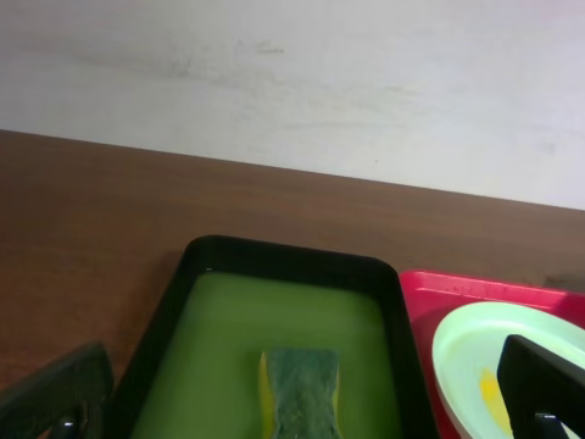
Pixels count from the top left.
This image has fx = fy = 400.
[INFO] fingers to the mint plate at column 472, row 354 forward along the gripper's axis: 17.9 cm
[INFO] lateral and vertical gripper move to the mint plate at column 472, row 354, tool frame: 13.9 cm to the right, 17.6 cm down
